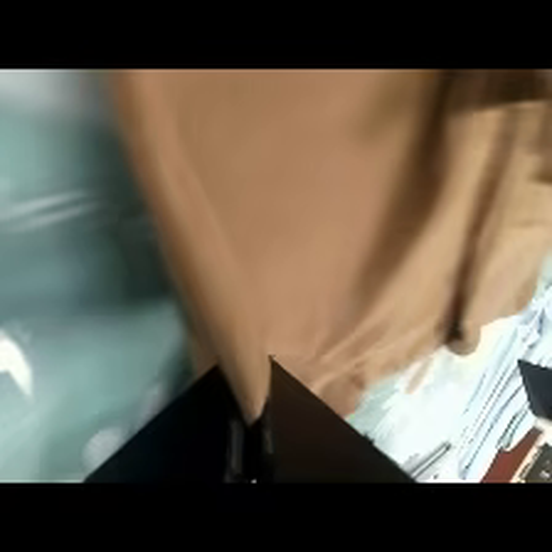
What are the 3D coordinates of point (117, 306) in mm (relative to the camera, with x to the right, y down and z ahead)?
(-39, 6, 166)

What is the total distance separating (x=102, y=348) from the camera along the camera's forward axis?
0.170 meters

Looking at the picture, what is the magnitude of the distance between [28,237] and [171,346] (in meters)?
0.074

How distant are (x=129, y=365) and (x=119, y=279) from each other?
1.39 inches

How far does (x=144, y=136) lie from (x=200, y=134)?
0.062 feet

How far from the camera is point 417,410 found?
0.533m

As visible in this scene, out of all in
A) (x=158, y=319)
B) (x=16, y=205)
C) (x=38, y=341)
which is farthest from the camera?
(x=158, y=319)

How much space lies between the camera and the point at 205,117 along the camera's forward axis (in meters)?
0.152

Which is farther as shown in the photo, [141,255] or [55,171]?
[141,255]

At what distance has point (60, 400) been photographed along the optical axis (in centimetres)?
16.7

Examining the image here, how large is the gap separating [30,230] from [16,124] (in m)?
0.025

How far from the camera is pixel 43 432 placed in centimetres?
16.8

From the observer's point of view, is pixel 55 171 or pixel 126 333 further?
pixel 126 333

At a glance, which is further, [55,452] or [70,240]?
[55,452]

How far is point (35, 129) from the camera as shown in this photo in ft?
0.390

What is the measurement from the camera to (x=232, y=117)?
0.521 ft

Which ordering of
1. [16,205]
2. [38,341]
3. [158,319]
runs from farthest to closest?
[158,319]
[38,341]
[16,205]

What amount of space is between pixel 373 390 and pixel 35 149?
318 mm

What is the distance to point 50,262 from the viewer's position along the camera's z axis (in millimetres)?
140

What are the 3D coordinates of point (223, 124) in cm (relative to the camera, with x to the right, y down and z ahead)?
(-0.9, -4.3, 15.8)

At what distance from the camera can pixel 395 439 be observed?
1.723 ft

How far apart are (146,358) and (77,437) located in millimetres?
31

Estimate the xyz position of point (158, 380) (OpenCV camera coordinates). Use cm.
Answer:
(-3.3, 3.2, 19.9)
